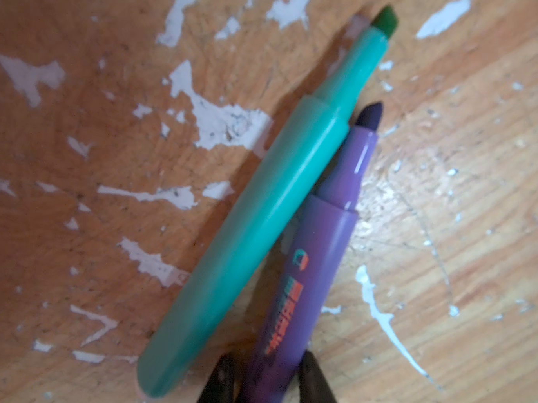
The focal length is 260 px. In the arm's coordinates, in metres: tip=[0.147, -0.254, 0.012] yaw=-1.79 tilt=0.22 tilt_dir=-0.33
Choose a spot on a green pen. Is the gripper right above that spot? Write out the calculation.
Green pen: pixel (258, 218)
Where the gripper would land: (260, 369)
Offset right in the image ≈ 0.000 m
Offset up in the image ≈ 0.055 m
Image right, in the arm's axes = (cos(yaw), sin(yaw)) = (cos(-1.79), sin(-1.79)) = (-0.217, -0.976)
Image up, in the arm's axes = (-sin(yaw), cos(yaw)) = (0.976, -0.217)
Move = offset right * image right + offset up * image up = 0.000 * (-0.217, -0.976) + 0.055 * (0.976, -0.217) = (0.054, -0.012) m
New position = tip + move = (0.147, -0.254) + (0.054, -0.012) = (0.201, -0.266) m
Distance to move = sqrt(0.054^2 + (-0.012)^2) = 0.055 m
Lined up (within 0.02 m)? 0.055 >= 0.02, so no
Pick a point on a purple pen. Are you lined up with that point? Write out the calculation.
Purple pen: pixel (311, 275)
Where the gripper would land: (260, 369)
Offset right in the image ≈ 0.014 m
Offset up in the image ≈ 0.040 m
Image right, in the arm's axes = (cos(yaw), sin(yaw)) = (cos(-1.79), sin(-1.79)) = (-0.217, -0.976)
Image up, in the arm's axes = (-sin(yaw), cos(yaw)) = (0.976, -0.217)
Move = offset right * image right + offset up * image up = 0.014 * (-0.217, -0.976) + 0.040 * (0.976, -0.217) = (0.036, -0.022) m
New position = tip + move = (0.147, -0.254) + (0.036, -0.022) = (0.183, -0.276) m
Distance to move = sqrt(0.036^2 + (-0.022)^2) = 0.042 m
Lined up (within 0.02 m)? 0.042 >= 0.02, so no
